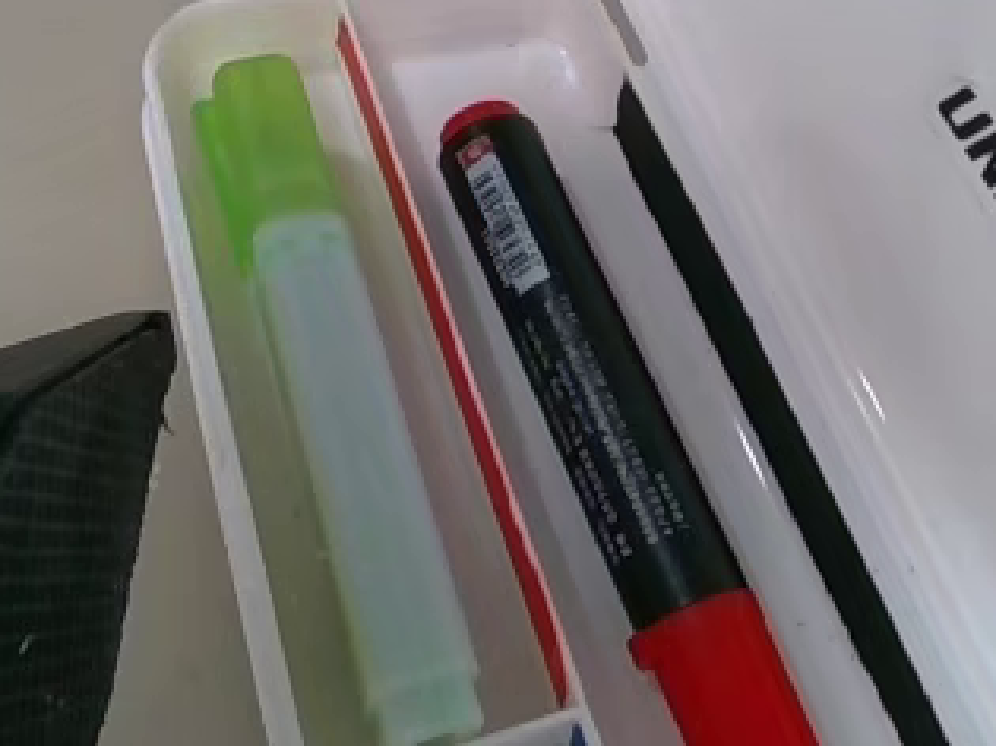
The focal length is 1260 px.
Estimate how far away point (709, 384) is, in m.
0.212
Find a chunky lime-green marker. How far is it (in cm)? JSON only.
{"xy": [254, 121], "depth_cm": 20.1}
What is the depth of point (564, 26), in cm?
23.9
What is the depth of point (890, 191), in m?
0.186
